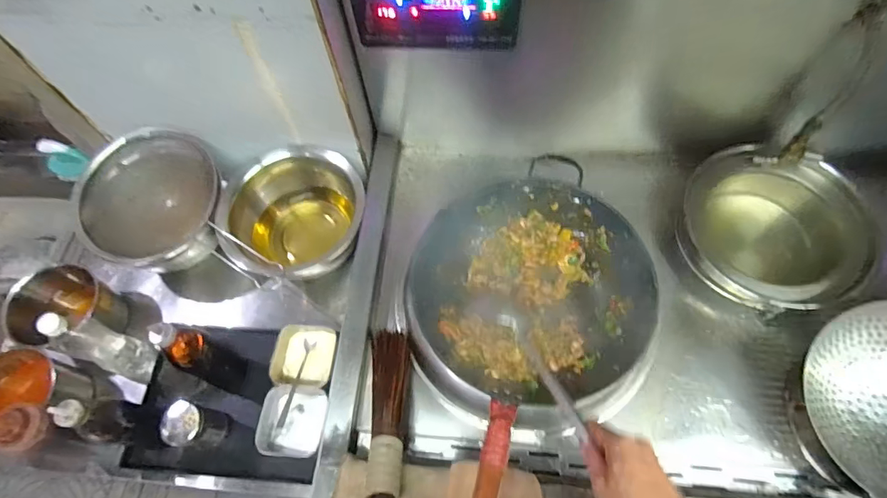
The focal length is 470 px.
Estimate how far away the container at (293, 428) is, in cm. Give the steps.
Edges: (290, 384), (290, 458)
Actual size ≈ 12.5 cm
Size in pixels = 458 − 384 = 74 px
Distance = focal length × actual size ÷ size in pixels = 470 × 12.5 ÷ 74 = 79.4 cm
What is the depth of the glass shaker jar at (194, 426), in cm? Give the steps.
Edges: (158, 423), (229, 423)
Actual size ≈ 11.4 cm
Size in pixels = 229 − 158 = 71 px
Distance = focal length × actual size ÷ size in pixels = 470 × 11.4 ÷ 71 = 75.5 cm
